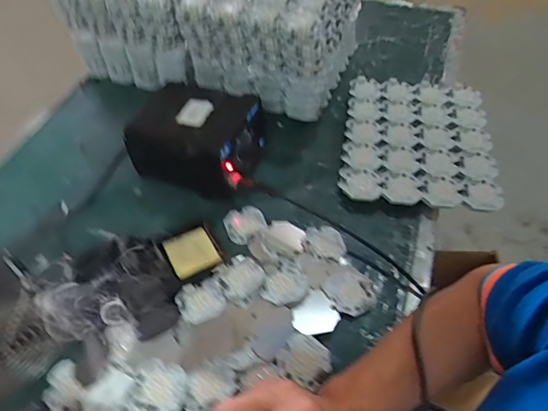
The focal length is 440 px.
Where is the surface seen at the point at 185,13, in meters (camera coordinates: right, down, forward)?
(-0.112, -0.244, 0.560)

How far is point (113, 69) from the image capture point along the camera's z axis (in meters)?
0.695

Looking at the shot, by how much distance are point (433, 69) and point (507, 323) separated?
49.5cm

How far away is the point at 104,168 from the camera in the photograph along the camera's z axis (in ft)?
1.971

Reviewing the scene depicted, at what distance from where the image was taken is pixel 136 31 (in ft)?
2.006

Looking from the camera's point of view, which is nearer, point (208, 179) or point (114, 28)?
point (208, 179)

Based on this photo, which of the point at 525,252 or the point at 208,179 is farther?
the point at 525,252

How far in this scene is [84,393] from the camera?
1.334ft

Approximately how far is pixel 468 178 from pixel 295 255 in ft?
0.789

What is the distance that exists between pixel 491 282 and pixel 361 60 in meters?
0.463

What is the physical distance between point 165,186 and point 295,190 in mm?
168

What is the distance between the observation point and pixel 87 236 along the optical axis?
54.5 centimetres

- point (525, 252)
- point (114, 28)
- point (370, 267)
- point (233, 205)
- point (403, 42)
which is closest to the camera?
point (370, 267)

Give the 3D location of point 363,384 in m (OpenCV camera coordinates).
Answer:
(0.072, 0.143, 0.351)

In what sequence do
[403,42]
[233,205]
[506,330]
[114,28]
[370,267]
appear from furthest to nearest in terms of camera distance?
[403,42] → [114,28] → [233,205] → [370,267] → [506,330]

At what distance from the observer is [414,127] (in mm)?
614

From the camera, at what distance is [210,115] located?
0.526 m

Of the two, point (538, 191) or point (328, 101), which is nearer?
point (328, 101)

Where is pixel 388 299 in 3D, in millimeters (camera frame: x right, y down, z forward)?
(123, 102, 476)

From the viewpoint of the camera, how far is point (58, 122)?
2.123 feet

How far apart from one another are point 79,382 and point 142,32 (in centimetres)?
45.4

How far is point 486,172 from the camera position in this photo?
55.4 centimetres

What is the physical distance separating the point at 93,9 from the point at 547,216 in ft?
4.602
